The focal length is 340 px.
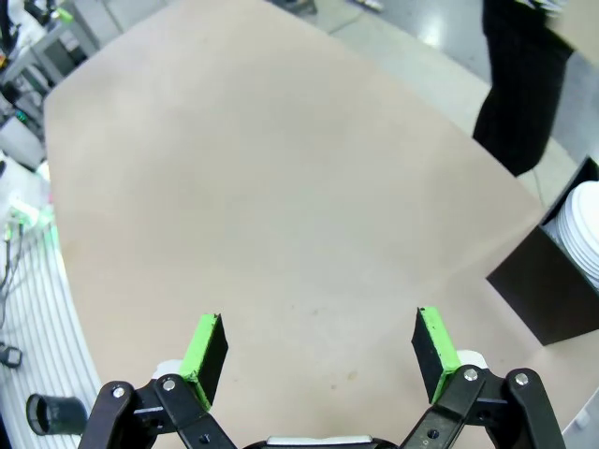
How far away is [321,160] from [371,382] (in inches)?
11.05

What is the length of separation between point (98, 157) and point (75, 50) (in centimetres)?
251.7

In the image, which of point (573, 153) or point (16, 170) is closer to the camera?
point (16, 170)

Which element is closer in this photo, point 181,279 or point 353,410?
point 353,410

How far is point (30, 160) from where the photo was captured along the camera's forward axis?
1808 mm

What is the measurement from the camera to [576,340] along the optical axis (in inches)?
11.28

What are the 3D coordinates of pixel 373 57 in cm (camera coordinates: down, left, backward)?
(-103.4, -44.1, -180.6)

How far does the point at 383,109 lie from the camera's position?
0.461 meters

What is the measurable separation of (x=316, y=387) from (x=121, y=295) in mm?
287

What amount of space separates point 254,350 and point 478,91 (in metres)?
1.805

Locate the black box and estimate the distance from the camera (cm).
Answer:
(551, 285), 23.6 cm

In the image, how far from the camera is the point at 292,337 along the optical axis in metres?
0.358

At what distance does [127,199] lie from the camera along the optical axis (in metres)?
0.484

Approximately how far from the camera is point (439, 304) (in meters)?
0.342

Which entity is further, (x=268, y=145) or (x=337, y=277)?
(x=268, y=145)

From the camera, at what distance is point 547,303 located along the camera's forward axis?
0.834ft

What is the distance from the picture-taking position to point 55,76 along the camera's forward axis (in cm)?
162.2

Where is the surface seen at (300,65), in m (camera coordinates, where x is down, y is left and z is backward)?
(-0.282, -0.002, -0.532)
